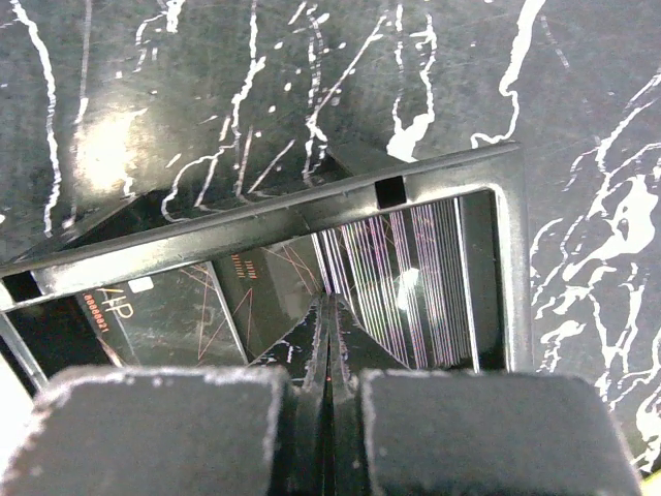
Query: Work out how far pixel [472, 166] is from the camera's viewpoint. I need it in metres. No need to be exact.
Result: That's 0.10 m.
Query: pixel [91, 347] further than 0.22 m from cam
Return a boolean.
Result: false
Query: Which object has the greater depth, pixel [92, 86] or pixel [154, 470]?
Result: Pixel [92, 86], by depth.
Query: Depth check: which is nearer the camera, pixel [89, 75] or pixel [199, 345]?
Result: Pixel [89, 75].
